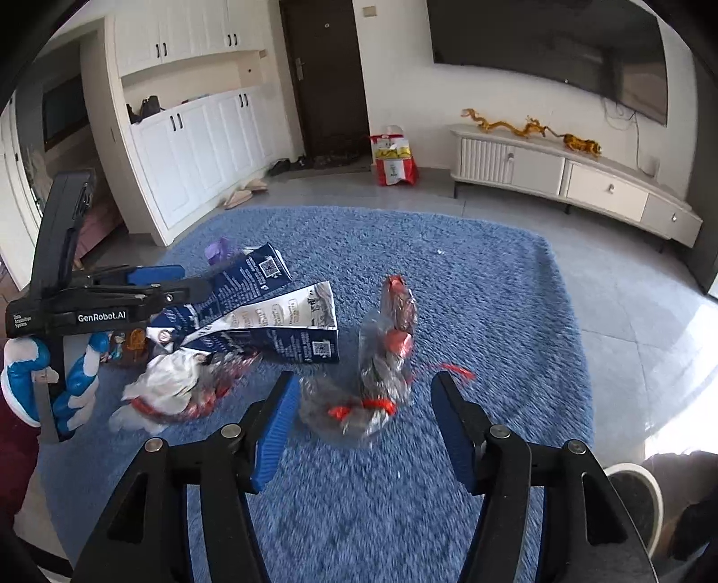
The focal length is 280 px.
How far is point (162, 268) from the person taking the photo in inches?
8.30

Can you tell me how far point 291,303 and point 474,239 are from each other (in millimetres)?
216

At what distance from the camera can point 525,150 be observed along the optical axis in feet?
3.578

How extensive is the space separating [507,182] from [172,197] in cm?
219.5

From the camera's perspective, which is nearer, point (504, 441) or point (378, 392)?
point (504, 441)

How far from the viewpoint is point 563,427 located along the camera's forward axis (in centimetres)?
13.7

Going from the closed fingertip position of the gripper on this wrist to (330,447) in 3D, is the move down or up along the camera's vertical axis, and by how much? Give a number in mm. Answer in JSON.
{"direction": "down", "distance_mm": 54}

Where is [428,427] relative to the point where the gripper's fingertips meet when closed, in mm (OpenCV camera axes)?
(39, 41, 33)

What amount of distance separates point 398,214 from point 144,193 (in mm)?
1914

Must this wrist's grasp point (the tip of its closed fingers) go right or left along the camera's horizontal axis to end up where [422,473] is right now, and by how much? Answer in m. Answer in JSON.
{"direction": "right", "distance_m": 0.033}

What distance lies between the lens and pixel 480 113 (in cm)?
124.5

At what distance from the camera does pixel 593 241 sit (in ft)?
3.471

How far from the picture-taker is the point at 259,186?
1954 millimetres

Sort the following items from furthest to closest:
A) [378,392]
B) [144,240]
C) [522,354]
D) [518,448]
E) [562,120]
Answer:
1. [144,240]
2. [562,120]
3. [522,354]
4. [378,392]
5. [518,448]

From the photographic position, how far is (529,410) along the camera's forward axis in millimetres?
154

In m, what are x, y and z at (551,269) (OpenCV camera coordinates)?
(0.195, -0.039, 0.241)

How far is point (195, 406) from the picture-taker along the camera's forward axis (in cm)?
16.7

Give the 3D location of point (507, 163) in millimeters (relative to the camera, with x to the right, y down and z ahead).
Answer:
(757, -755, 1189)

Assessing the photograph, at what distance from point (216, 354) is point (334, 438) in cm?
11.6

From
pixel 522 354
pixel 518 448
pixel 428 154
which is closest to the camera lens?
pixel 518 448

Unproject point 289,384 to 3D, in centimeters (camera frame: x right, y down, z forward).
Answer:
(-3.0, 3.1, 10.5)

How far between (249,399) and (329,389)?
69 mm

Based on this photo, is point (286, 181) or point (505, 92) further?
point (286, 181)

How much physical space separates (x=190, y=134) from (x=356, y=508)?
92.13 inches

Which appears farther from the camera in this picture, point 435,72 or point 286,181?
point 286,181

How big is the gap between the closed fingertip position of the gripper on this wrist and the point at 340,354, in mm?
86

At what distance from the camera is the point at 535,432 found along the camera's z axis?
0.466 feet
